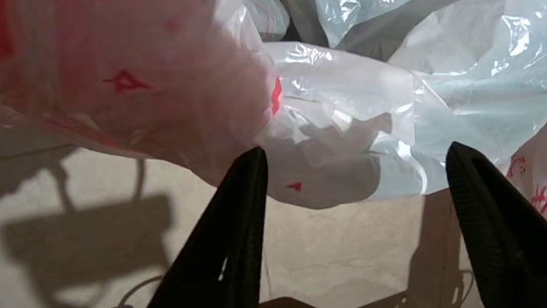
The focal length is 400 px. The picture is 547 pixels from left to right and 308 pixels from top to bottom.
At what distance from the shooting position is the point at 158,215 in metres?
0.446

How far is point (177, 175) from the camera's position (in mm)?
439

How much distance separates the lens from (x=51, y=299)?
17.33 inches

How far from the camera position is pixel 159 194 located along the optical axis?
437 mm

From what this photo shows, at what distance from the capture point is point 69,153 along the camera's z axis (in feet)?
1.304

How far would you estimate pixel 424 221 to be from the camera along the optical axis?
0.598 meters

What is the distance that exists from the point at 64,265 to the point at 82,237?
0.036 meters

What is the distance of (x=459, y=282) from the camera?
26.72 inches

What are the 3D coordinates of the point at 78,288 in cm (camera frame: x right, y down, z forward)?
(-20.5, 14.4, 44.4)

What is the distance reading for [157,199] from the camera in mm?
439

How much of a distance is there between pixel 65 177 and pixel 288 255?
270 mm

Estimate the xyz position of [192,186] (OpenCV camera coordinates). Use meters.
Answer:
(-0.087, 0.035, 0.450)

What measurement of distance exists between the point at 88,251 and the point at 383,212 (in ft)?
1.222

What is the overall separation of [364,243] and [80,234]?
0.361 metres

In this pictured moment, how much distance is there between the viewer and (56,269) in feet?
1.407

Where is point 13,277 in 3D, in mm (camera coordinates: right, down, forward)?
(-254, 123, 420)

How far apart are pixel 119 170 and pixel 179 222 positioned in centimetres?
8.6

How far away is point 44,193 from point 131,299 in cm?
15.4
